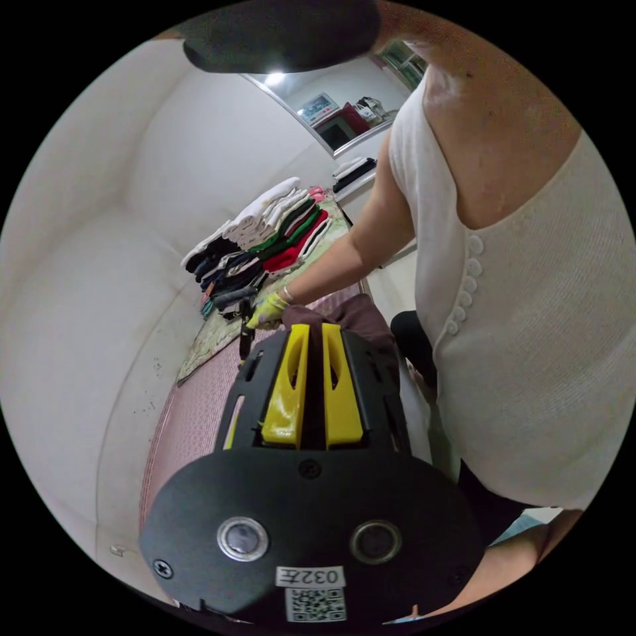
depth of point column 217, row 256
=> Roughly 0.98 meters from the viewpoint.
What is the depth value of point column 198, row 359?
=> 1.31 meters.
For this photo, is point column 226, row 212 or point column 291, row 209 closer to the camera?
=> Point column 291, row 209 is closest.
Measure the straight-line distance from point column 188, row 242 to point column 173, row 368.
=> approx 1.53 meters
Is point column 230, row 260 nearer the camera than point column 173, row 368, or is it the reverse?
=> Should be point column 230, row 260.
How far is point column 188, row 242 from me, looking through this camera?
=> About 1.88 meters from the camera.
